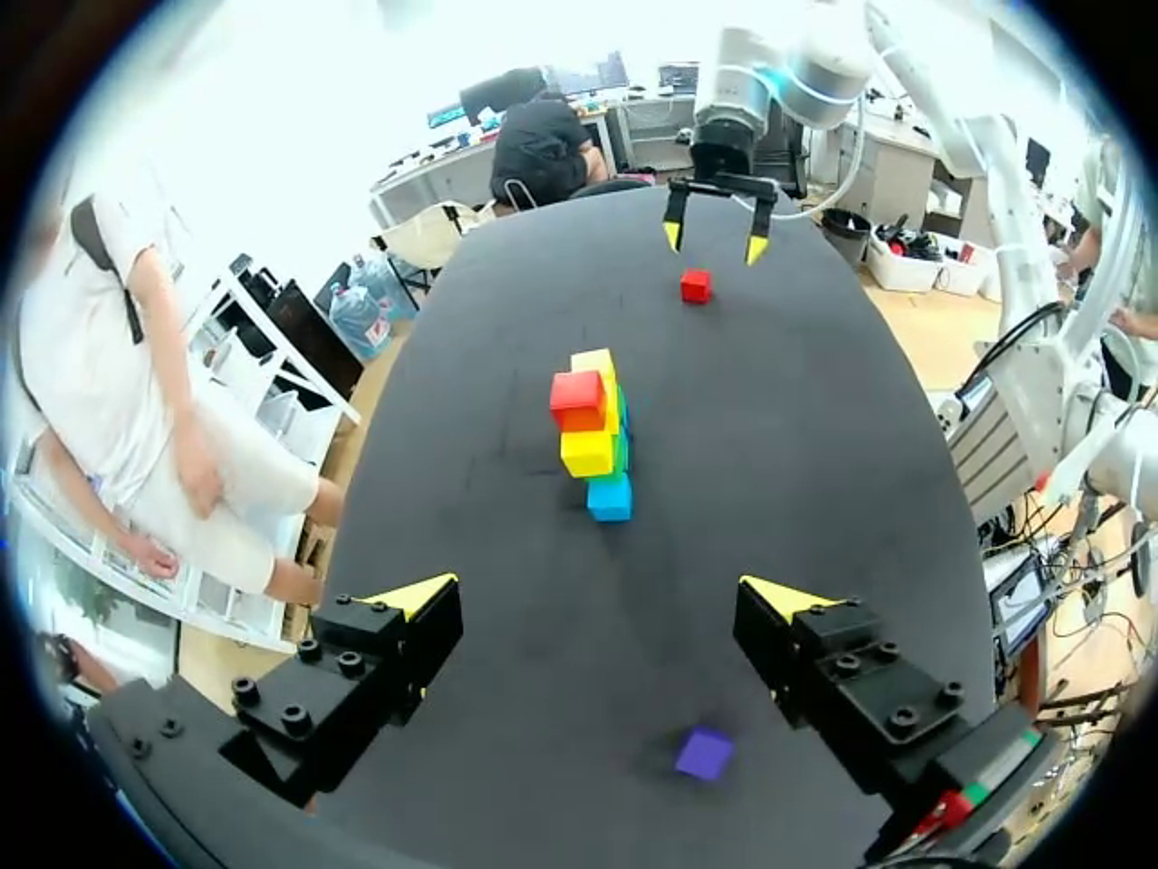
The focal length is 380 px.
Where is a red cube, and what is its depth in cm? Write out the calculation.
Position in the image: (576, 390)
Edge pixels: (578, 372), (578, 429)
Span in the image = 429 − 372 = 57 px
Real span ≈ 3.8 cm
Depth = focal length × real span / span in the image = 380 × 3.8 / 57 = 25.3 cm
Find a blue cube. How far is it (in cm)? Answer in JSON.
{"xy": [608, 493], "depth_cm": 29.4}
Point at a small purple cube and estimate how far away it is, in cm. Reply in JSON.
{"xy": [706, 752], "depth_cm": 17.8}
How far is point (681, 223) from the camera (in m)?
0.404
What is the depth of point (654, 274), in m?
0.484
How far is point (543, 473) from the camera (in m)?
0.354
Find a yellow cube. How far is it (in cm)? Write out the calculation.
Position in the image: (585, 451)
Edge pixels: (561, 452), (614, 452)
Span in the image = 614 − 561 = 53 px
Real span ≈ 3.5 cm
Depth = focal length × real span / span in the image = 380 × 3.5 / 53 = 25.1 cm
